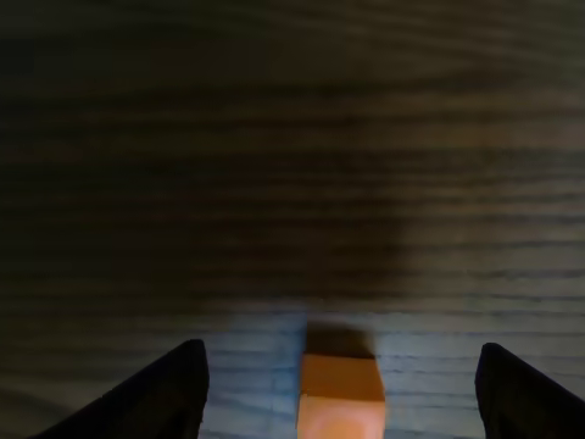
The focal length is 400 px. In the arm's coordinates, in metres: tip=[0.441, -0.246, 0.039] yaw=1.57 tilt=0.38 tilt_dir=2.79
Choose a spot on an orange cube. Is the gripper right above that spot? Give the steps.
Orange cube: pixel (343, 396)
Where the gripper would land: (329, 304)
Error right in the picture ≈ 0.003 m
Error up in the picture ≈ -0.020 m
Picture right, in the arm's axes = (cos(yaw), sin(yaw)) = (cos(1.57), sin(1.57)) = (0.001, 1.000)
Picture up, in the arm's axes = (-sin(yaw), cos(yaw)) = (-1.000, 0.001)
Move = error right · picture right + error up · picture up = 0.003 · (0.001, 1.000) + (-0.020) · (-1.000, 0.001) = (0.020, 0.003) m
Target = tip + move = (0.441, -0.246) + (0.020, 0.003) = (0.461, -0.243) m
Distance to move = √(0.020² + 0.003²) = 0.02022 m
Lined up (within 0.02 m)? 0.02022 ≥ 0.02, so no
